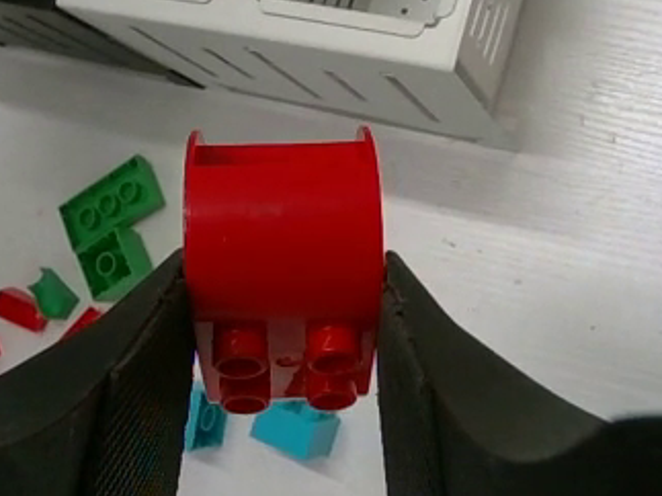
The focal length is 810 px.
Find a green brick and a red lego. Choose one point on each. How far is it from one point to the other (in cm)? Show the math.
Green brick: at (123, 197), depth: about 47.4 cm
Red lego: at (283, 218), depth: about 12.9 cm
Offset across the image: about 11.1 cm
Depth offset = 47.4 - 12.9 = 34.5 cm
Straight-line distance = sqrt(offset across the image^2 + depth offset^2) = sqrt(11.1^2 + 34.5^2) = 36.2 cm
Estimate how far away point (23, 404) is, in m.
0.078
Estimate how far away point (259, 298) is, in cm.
13.1
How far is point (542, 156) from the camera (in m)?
0.389
